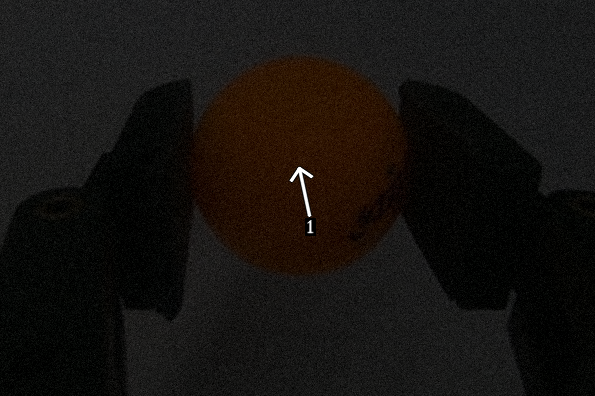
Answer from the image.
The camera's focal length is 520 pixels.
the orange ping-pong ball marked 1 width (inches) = 1.5
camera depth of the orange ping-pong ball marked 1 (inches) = 3.2
